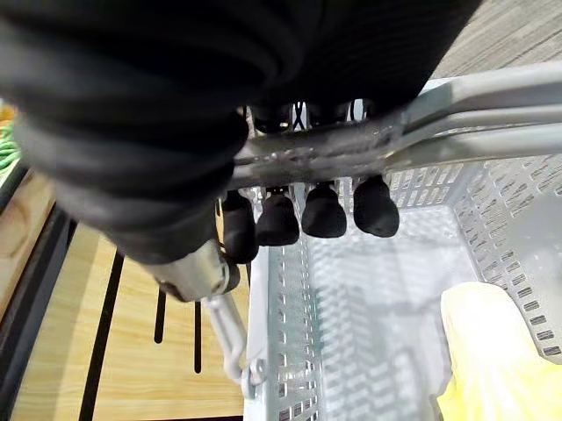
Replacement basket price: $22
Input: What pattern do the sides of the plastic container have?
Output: They are covered in rows of small slots.
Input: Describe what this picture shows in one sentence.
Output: A black robotic hand with dark-tipped fingers grips the rim of a light grey plastic basket that holds a yellow item, next to a wooden surface.
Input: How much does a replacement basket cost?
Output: $22
Input: More than 3.9 cm between the camera and the spot at [369, 153]? True or false?
Output: True
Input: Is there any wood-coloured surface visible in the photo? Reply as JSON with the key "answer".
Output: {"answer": "yes"}
